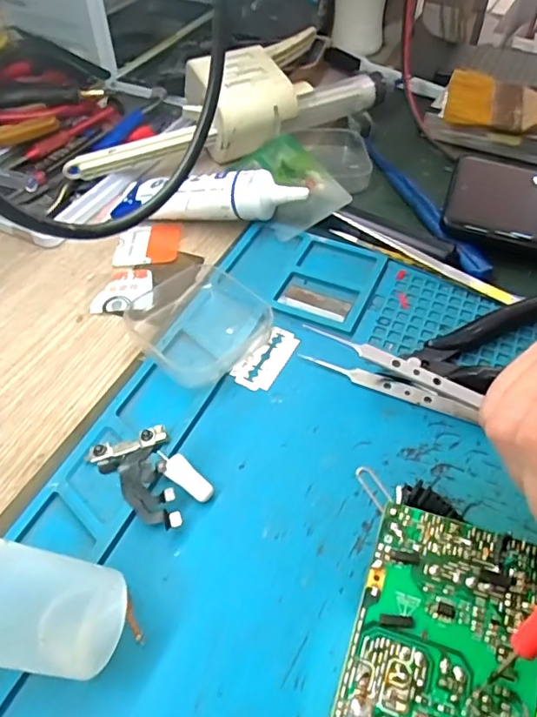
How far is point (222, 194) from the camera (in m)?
0.343
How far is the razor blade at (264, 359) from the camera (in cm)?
28.7
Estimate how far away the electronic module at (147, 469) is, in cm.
23.9
